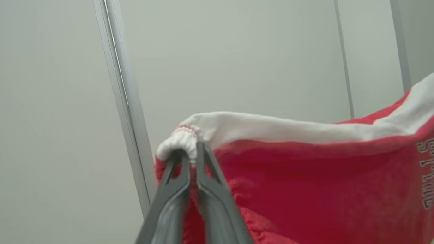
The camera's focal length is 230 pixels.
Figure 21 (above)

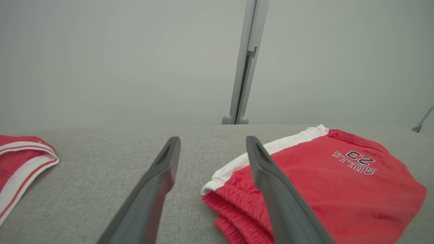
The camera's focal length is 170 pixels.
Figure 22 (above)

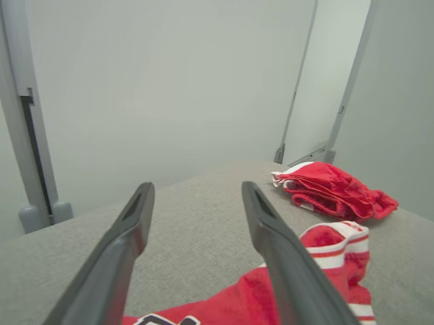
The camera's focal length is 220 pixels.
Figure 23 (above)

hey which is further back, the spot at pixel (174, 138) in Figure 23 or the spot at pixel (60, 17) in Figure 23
The spot at pixel (174, 138) in Figure 23

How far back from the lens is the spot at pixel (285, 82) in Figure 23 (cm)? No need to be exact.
94 cm

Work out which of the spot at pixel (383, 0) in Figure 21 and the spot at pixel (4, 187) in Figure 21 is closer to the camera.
The spot at pixel (4, 187) in Figure 21

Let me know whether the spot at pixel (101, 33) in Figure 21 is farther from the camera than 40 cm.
Yes

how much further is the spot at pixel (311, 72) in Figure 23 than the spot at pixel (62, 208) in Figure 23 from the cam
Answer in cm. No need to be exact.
49 cm

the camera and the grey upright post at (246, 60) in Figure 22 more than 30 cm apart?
Yes

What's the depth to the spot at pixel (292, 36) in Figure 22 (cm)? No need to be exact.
56 cm

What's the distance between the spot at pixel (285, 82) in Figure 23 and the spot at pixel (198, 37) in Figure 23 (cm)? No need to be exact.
47 cm

